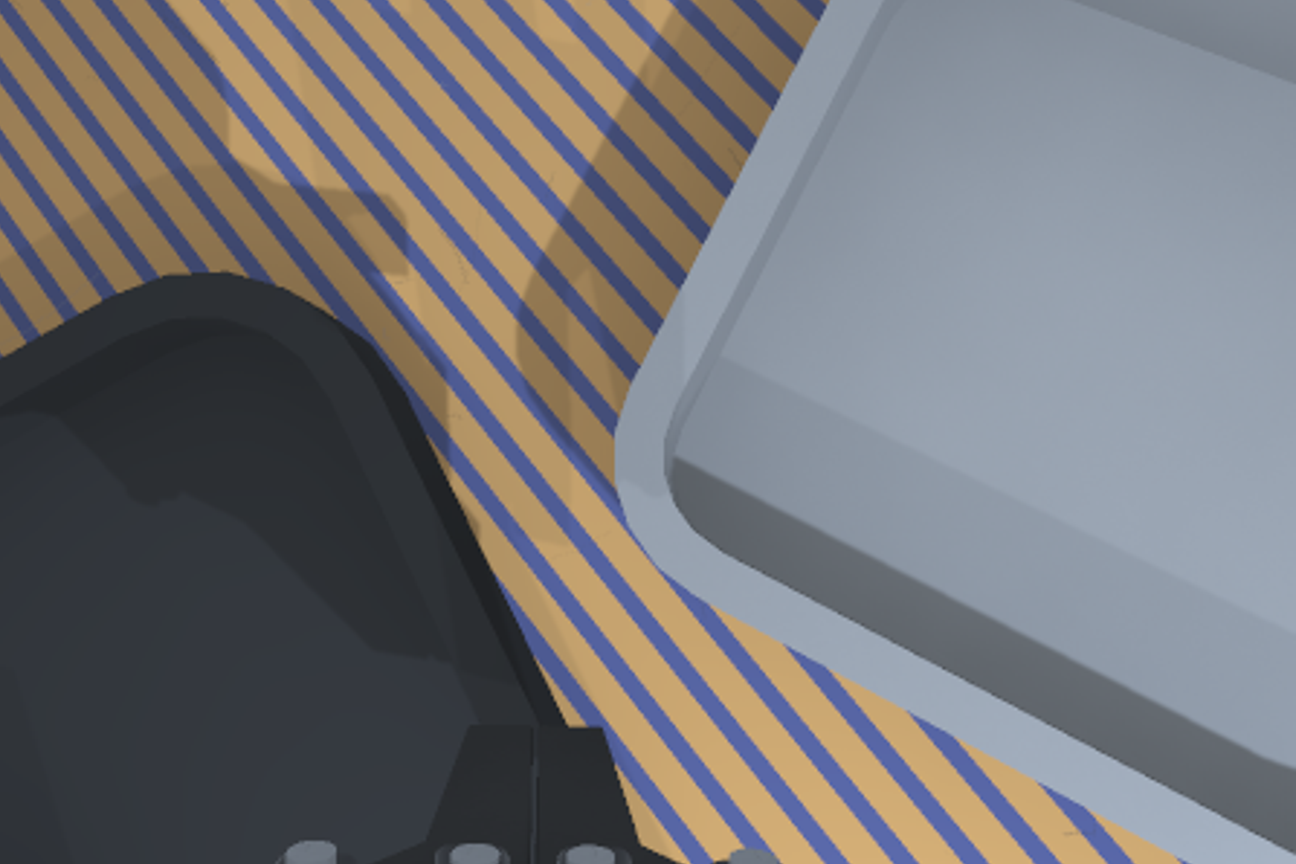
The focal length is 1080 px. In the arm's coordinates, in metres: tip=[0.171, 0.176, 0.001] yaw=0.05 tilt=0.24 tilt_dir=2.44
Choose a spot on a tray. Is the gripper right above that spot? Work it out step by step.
Tray: pixel (1019, 346)
Going straight down, the gripper lands at: (556, 769)
Offset right in the picture ≈ 0.073 m
Offset up in the picture ≈ 0.067 m
Picture right, in the arm's axes = (cos(yaw), sin(yaw)) = (cos(0.05), sin(0.05)) = (0.999, 0.050)
Picture up, in the arm's axes = (-sin(yaw), cos(yaw)) = (-0.050, 0.999)
Move = offset right · picture right + offset up · picture up = 0.073 · (0.999, 0.050) + 0.067 · (-0.050, 0.999) = (0.070, 0.071) m
Target = tip + move = (0.171, 0.176) + (0.070, 0.071) = (0.241, 0.247) m
Length of the move = √(0.070² + 0.071²) = 0.100 m
Lined up (within 0.02 m)? 0.100 ≥ 0.02, so no
